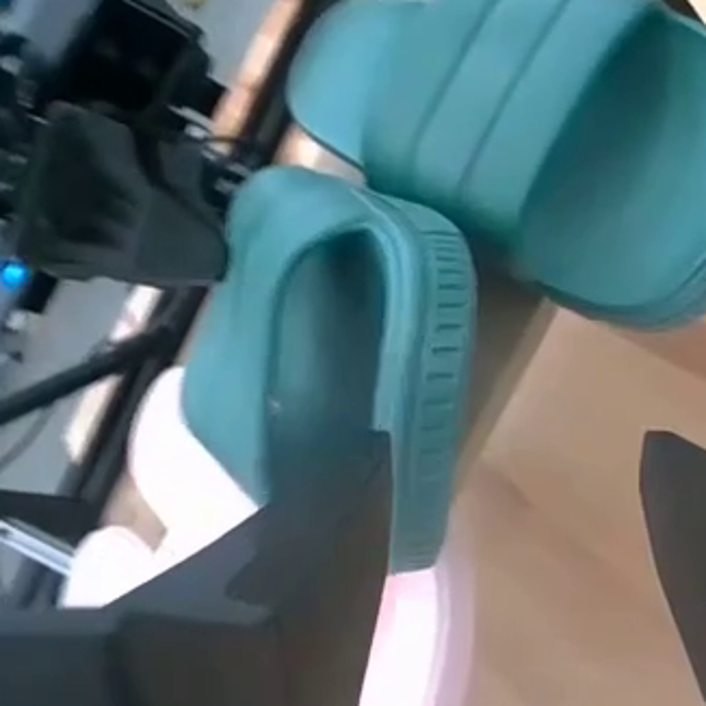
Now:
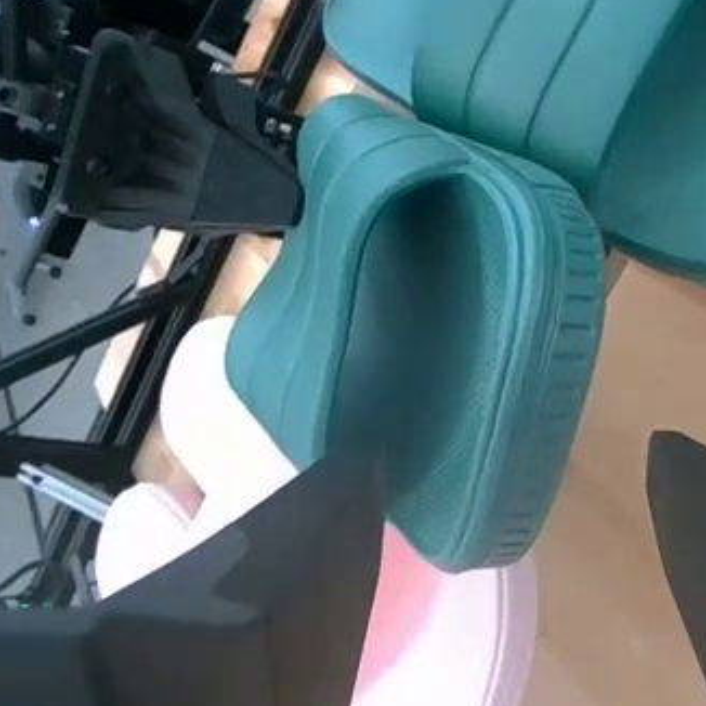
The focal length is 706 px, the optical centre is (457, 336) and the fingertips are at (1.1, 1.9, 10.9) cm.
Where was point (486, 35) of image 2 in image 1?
[425, 111]
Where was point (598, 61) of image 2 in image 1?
[517, 135]
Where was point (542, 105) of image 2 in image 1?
[472, 172]
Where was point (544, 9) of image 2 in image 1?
[474, 91]
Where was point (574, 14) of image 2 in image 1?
[498, 95]
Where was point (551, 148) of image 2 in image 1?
[479, 210]
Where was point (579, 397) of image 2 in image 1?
[458, 413]
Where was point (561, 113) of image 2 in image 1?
[488, 180]
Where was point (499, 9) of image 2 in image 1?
[436, 90]
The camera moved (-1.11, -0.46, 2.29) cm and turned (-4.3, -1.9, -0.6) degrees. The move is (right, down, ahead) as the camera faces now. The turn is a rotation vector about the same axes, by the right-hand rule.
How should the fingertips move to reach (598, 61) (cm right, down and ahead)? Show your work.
Same point in image 1: (517, 135)
Lens distortion: small
Corrected for the turn = (517, 135) rotated by (4.3, 1.9, 0.6) degrees = (545, 76)
Shift in x = 545 - 598 = -53 px
Pixels from centre = 545 - 457 = 88 px
Depth = (focal length · move right - pixels from centre · move ahead) / shift = (706 · (-1.11) - 88 · 2.29) / (-53) = (-783.66 - 201.52) / (-53) = -985.18 / (-53) = 18.6 cm
Right of the camera = (x - centre x) · depth / focal length = (598 - 457) · 18.6 / 706 = 3.7 cm
Down from the camera = (y - centre y) · depth / focal length = (61 - 336) · 18.6 / 706 = -7.2 cm
Offset = (right, down, depth) - fingertips = (3.7, -7.2, 18.6) - (1.1, 1.9, 10.9) = (2.6, -9.1, 7.7) cm
If I closed now, would that point be between the fingertips? no
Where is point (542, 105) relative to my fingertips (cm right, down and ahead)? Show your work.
Same point in image 1: (472, 172)
Lens distortion: small
Corrected for the turn = (472, 172) rotated by (4.3, 1.9, 0.6) degrees = (498, 115)
Shift in x = 498 - 542 = -44 px
Pixels from centre = 498 - 457 = 41 px
Depth = (focal length · move right - pixels from centre · move ahead) / shift = (706 · (-1.11) - 41 · 2.29) / (-44) = (-783.66 - 93.89) / (-44) = -877.55 / (-44) = 19.9 cm
Right of the camera = (x - centre x) · depth / focal length = (542 - 457) · 19.9 / 706 = 2.4 cm
Down from the camera = (y - centre y) · depth / focal length = (105 - 336) · 19.9 / 706 = -6.5 cm
Offset = (right, down, depth) - fingertips = (2.4, -6.5, 19.9) - (1.1, 1.9, 10.9) = (1.3, -8.4, 9.0) cm
If I closed now, would that point be between the fingertips? no
